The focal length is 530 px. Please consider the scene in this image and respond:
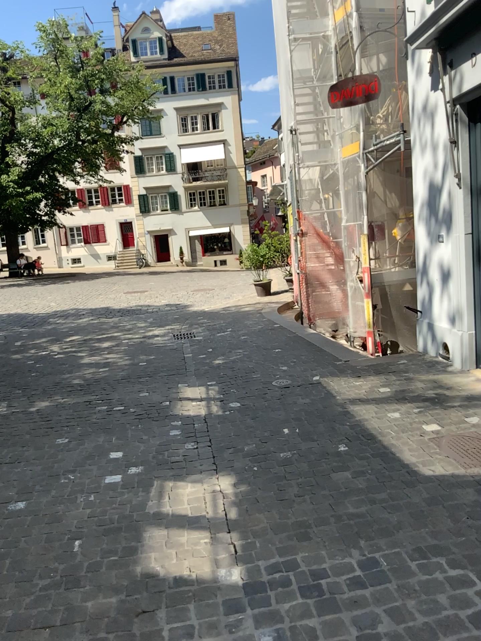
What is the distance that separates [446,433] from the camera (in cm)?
363

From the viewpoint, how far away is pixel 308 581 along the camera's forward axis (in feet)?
7.40

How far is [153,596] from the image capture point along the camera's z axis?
225 centimetres

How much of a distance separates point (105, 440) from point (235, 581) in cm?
205

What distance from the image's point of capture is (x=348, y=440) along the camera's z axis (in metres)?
3.70

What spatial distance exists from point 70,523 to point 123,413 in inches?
72.4

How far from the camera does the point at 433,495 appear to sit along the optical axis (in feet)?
9.25

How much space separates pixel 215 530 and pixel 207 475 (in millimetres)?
662

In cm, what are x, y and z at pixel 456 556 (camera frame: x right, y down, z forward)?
(92, 102, 230)

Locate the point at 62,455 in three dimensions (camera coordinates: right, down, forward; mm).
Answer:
(-1289, 989, 3855)

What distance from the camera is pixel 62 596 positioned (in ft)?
7.52

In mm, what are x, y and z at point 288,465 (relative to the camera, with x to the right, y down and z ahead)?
(298, 939, 3414)

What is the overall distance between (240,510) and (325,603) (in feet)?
2.87

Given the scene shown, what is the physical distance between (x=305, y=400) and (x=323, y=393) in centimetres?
25

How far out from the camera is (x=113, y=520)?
290 cm

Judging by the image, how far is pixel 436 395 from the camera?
4.45 m

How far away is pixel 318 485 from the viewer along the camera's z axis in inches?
122
